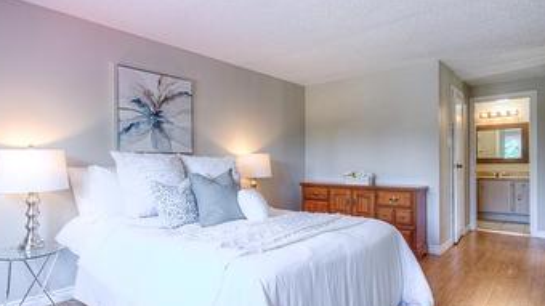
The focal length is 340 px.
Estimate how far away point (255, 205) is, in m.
2.492
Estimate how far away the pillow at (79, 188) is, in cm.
262.7
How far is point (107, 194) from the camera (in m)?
2.598
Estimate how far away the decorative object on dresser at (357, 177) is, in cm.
439.3
